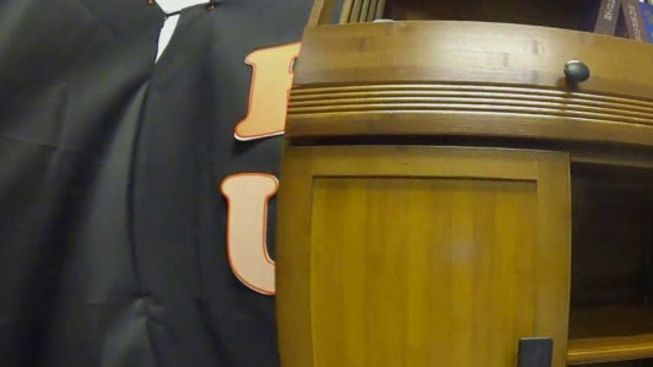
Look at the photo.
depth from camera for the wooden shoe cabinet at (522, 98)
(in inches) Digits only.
13.0
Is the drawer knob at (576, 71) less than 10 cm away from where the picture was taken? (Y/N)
N
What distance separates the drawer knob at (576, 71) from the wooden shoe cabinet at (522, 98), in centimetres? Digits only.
6.5
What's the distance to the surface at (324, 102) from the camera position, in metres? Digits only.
0.384
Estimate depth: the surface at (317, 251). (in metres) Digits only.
0.368
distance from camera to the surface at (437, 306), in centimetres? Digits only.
33.0
